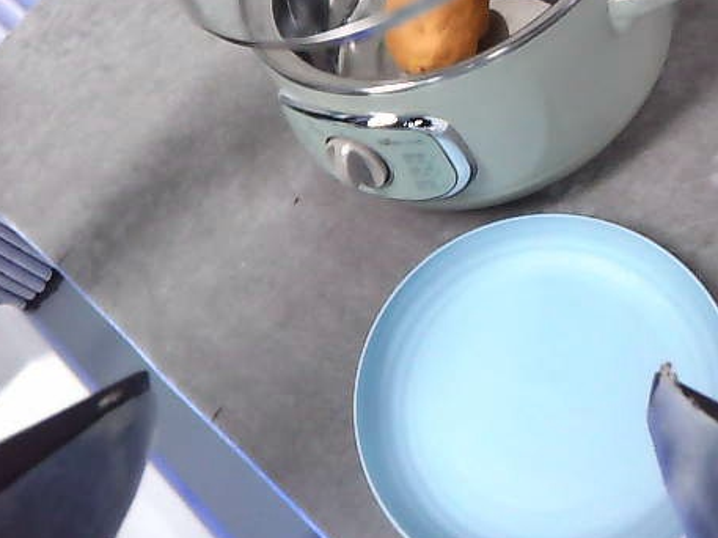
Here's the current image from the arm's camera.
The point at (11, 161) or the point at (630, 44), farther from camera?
The point at (11, 161)

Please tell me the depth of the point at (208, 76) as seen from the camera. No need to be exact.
627 mm

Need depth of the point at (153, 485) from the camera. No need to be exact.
478 mm

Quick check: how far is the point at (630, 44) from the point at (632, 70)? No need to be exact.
18 mm

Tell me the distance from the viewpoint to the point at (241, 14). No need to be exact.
428 mm

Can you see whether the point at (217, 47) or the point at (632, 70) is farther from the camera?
The point at (217, 47)

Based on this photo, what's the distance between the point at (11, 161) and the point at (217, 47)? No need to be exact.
227 mm

